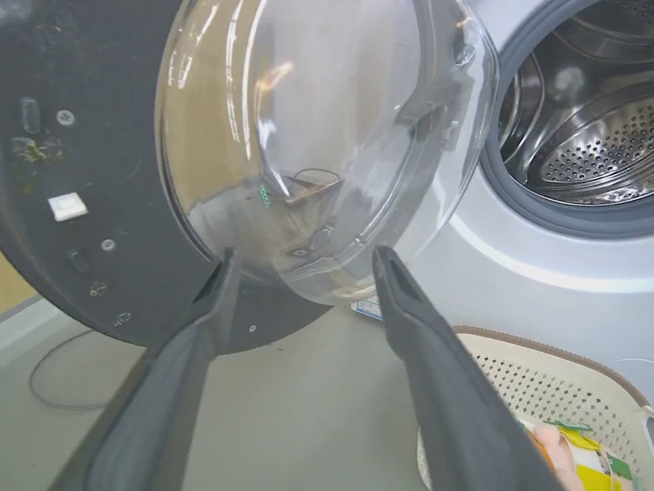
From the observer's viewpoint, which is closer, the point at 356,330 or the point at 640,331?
the point at 640,331

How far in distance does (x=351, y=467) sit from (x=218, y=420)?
230 mm

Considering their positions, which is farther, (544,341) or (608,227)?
(544,341)

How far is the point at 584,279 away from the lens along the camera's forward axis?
20.26 inches

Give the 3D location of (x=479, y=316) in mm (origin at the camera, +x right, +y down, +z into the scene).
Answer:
(271, 128, 610)

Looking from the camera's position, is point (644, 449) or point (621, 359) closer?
point (644, 449)

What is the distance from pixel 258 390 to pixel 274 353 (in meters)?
0.083

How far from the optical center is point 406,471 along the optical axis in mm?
506

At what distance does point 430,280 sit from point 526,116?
0.297 metres

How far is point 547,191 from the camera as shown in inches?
19.48

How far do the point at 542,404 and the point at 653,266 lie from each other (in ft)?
0.884

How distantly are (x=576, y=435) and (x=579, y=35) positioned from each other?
53.5 centimetres

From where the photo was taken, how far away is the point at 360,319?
755 millimetres

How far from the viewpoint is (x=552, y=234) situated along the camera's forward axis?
0.506 meters

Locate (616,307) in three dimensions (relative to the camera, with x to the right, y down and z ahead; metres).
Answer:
(0.437, 0.095, 0.508)

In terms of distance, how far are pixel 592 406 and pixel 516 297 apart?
187 mm

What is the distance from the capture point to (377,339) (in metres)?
0.706

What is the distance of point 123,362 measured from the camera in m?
0.633

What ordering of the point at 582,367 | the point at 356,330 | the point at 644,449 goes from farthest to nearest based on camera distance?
the point at 356,330 > the point at 582,367 > the point at 644,449

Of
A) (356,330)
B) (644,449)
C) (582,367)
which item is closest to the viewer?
(644,449)

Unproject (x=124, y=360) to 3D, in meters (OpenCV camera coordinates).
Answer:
(-0.400, 0.227, 0.636)

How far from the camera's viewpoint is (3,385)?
1.921 feet

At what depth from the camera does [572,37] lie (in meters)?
0.409
